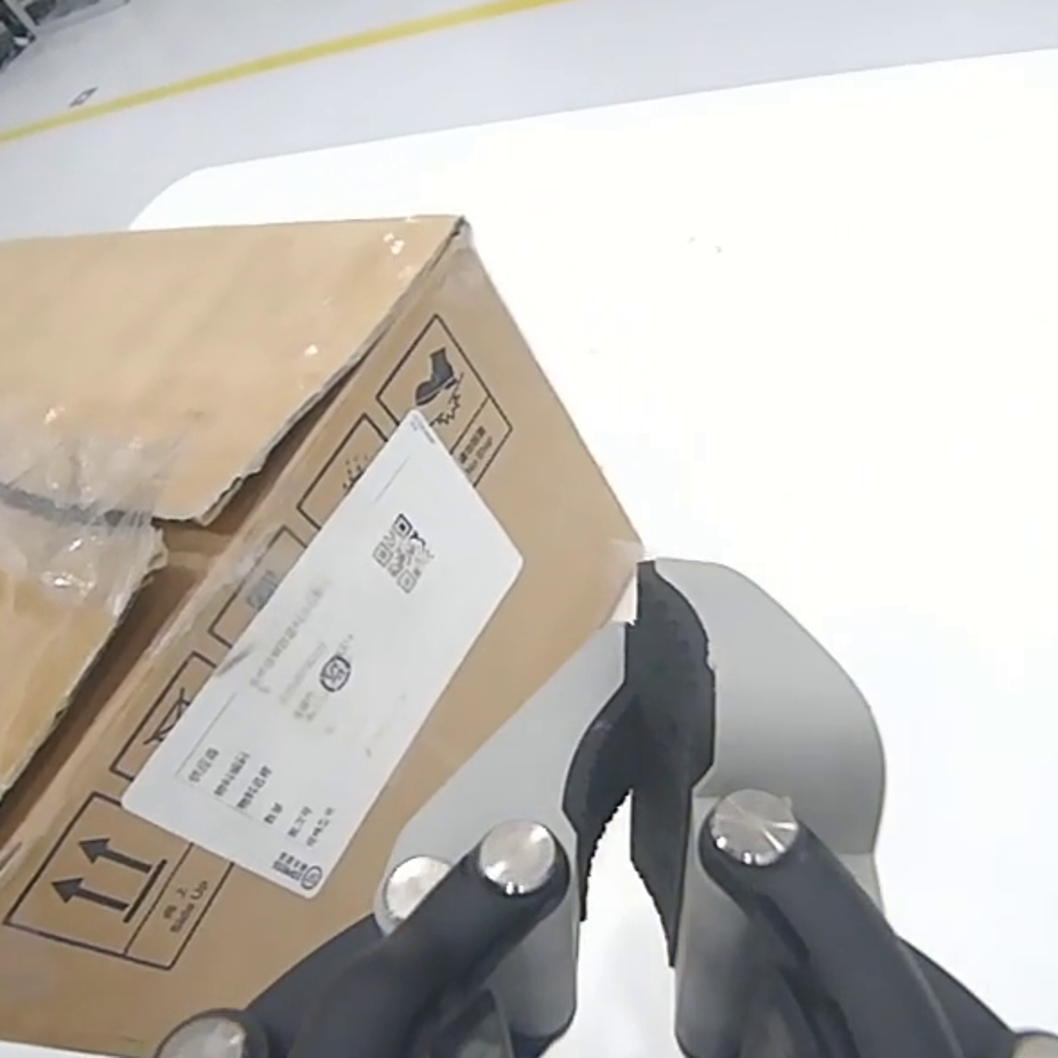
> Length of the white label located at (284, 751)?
approximately 12.2 cm
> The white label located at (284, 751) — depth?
approximately 22.9 cm
